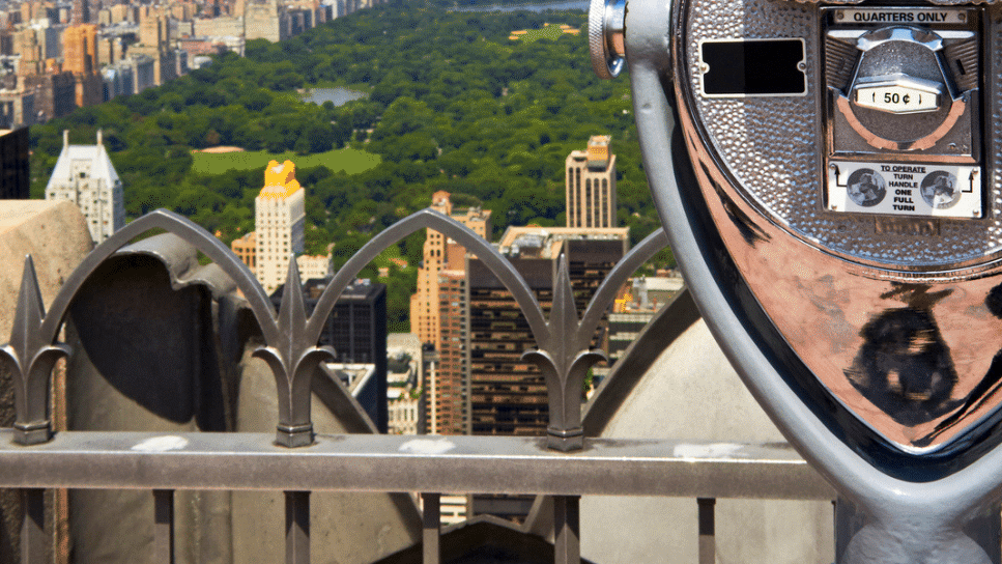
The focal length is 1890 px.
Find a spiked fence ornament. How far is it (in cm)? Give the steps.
Pixel: (31, 362)
Edges: (29, 258), (31, 444)
Span in the image = sqrt((31 - 29)^2 + (444 - 258)^2) = 186 px
Physical span: about 14.1 cm
Distance = focal length * physical span / span in the image = 1890 * 14.1 / 186 = 143.3 cm
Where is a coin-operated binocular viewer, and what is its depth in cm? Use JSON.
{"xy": [928, 189], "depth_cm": 128.8}
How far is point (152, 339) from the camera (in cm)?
151.9
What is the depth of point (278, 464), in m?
1.43
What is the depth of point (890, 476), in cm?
131.5
